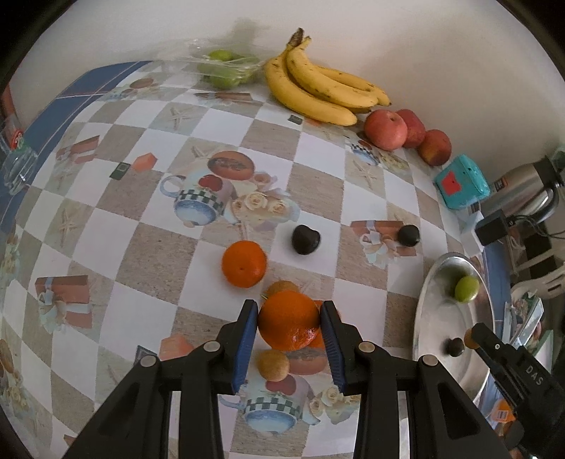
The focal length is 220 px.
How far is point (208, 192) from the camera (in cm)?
20.3
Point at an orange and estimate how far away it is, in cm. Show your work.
Position in the image: (244, 260)
Endpoints: (231, 244), (256, 283)
Span in the image = √((256 - 231)² + (283 - 244)²) = 46 px
Actual span ≈ 3.5 cm
Depth = focal length × actual span / span in the image = 220 × 3.5 / 46 = 16.7 cm
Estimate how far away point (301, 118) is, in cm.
28.4
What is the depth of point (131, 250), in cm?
16.2
